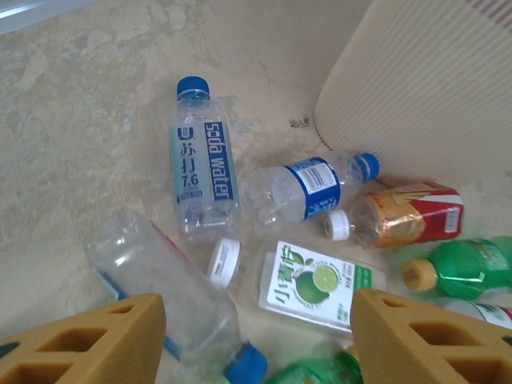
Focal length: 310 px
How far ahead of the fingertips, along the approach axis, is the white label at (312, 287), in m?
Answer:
0.129
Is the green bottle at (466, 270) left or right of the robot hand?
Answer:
right
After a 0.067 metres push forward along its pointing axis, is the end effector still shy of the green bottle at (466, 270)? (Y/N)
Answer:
Y
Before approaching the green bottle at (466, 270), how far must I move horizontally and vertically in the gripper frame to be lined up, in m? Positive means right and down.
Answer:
(0.202, 0.126)
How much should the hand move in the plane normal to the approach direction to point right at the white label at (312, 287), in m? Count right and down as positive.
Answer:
(0.048, 0.115)
